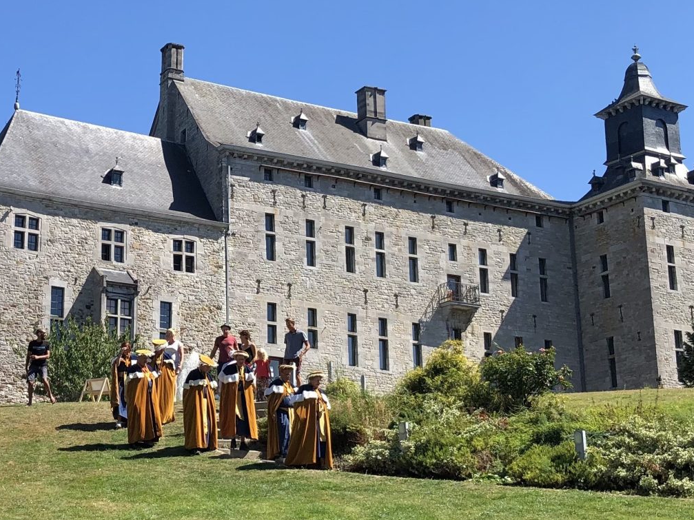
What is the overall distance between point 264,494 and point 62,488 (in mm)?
3035

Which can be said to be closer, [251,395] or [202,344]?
[251,395]

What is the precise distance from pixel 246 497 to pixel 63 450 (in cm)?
530

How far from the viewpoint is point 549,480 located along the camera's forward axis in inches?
779

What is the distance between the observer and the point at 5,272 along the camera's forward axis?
129 ft

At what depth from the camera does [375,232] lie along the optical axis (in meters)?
46.6

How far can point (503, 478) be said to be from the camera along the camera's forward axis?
2042 centimetres

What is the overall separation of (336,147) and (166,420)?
80.2ft

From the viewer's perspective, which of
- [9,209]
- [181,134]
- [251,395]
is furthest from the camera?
[181,134]

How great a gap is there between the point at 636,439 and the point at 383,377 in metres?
24.7

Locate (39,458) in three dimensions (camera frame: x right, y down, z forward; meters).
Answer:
(-4.98, 3.22, 21.43)

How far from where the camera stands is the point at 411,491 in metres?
18.6

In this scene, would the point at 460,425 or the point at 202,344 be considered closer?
the point at 460,425

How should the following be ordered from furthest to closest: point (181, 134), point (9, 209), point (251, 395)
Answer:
point (181, 134), point (9, 209), point (251, 395)

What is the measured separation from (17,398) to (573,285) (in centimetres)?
2221

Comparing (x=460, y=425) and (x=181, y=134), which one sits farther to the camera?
(x=181, y=134)

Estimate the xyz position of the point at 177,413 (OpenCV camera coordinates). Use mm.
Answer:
(-3607, 3270, 28124)

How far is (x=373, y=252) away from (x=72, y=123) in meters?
11.3

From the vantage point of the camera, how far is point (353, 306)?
148ft

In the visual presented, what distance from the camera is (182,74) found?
48188 mm

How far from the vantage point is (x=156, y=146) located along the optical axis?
46261mm

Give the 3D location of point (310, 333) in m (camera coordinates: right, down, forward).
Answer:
(-1.22, 2.43, 44.01)

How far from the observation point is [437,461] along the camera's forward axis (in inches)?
821
